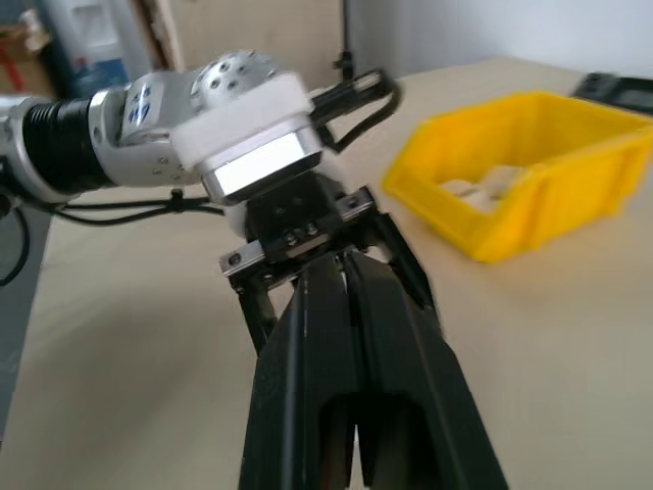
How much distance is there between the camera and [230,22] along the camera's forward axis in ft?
3.004

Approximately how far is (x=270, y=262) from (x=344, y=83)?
8.6 cm

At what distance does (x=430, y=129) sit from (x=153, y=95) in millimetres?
223

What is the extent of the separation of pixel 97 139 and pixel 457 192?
0.274 m

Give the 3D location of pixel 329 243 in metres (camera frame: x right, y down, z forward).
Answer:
(0.004, 0.000, 0.182)

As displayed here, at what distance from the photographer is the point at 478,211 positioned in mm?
288

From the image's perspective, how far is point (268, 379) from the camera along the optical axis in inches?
2.42

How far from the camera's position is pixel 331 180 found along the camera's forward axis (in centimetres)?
18.6

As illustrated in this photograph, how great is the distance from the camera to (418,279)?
170 mm

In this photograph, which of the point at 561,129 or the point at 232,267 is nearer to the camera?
the point at 232,267

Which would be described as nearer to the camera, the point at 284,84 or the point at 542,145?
the point at 284,84

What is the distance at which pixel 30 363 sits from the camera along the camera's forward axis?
274mm

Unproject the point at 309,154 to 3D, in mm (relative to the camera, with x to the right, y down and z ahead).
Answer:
(-4, -36, 162)

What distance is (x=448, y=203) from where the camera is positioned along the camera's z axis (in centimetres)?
30.7

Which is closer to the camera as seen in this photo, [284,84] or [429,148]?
[284,84]

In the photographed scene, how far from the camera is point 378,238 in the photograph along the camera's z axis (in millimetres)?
183

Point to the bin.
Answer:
(571,174)
